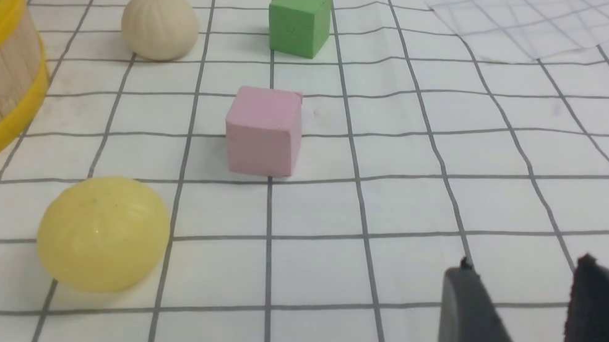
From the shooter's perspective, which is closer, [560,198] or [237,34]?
[560,198]

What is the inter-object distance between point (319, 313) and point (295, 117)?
0.105 metres

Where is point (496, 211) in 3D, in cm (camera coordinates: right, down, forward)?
(9.9, 2.1, 29.2)

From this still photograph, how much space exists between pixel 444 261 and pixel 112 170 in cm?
18.2

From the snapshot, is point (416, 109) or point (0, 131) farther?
point (416, 109)

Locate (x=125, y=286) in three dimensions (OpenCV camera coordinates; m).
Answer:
(-0.078, 0.050, 0.244)

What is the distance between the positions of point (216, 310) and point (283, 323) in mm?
30

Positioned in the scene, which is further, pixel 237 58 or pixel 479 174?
pixel 237 58

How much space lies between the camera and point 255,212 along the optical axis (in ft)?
0.947

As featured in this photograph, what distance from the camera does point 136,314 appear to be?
9.57 inches

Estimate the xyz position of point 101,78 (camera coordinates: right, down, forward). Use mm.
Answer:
(-135, -61, 374)

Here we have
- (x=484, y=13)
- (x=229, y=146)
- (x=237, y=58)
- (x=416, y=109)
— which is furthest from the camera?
(x=484, y=13)

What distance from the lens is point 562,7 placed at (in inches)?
17.91

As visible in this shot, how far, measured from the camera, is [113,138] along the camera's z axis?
1.080 feet

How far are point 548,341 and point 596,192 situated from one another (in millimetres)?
105

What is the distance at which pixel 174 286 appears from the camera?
0.833 feet

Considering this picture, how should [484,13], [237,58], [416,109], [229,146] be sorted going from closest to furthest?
[229,146], [416,109], [237,58], [484,13]

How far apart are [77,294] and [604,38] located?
0.397 meters

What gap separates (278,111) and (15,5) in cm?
16.5

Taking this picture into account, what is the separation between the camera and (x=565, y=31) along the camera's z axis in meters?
0.429

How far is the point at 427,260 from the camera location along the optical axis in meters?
0.268

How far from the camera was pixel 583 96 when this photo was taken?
371mm

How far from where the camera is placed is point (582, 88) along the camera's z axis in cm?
37.7
